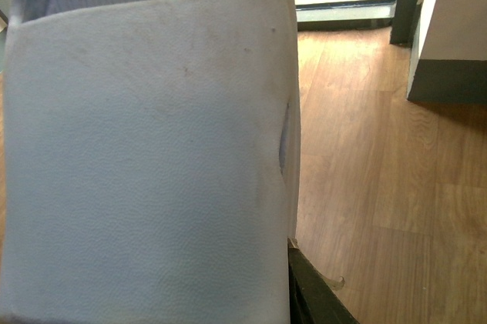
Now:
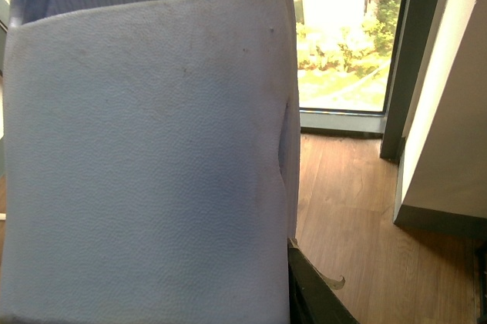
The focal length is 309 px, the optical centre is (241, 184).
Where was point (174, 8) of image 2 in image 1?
moved
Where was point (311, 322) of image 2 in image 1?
on the gripper
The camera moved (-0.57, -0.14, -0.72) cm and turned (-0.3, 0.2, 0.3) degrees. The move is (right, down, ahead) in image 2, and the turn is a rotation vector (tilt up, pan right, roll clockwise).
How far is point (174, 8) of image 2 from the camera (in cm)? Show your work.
Match in image 1: it moved, so can't triangulate
Estimated depth ≈ 6.1 cm
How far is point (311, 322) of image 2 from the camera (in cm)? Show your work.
Match in image 1: it moves with the camera, so can't triangulate
Estimated depth ≈ 6.3 cm
